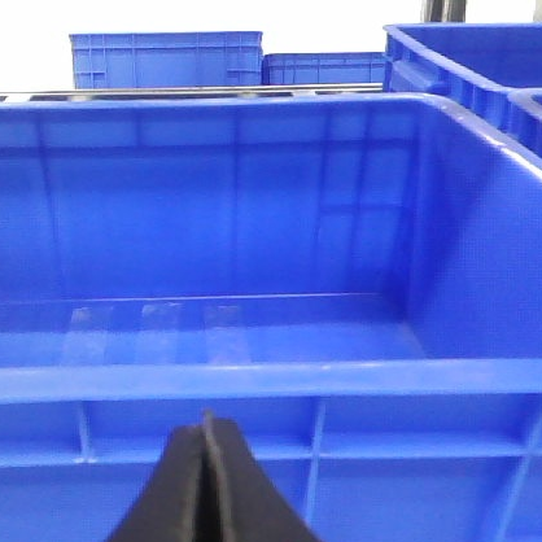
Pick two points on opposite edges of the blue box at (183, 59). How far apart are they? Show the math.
Actual span ~ 39.6 cm
Edges: (73, 61), (261, 58)
Span in the image = sqrt((261 - 73)**2 + (61 - 58)**2) = 188 px
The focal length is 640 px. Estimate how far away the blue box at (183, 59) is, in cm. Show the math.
Distance = focal length * actual span / span in the image = 640 * 39.6 / 188 = 134.8 cm
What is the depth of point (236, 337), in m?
0.475
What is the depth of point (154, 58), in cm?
131.5
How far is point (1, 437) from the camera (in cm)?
18.8
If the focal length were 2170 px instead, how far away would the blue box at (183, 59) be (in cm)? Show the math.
Distance = focal length * actual span / span in the image = 2170 * 39.6 / 188 = 457.1 cm
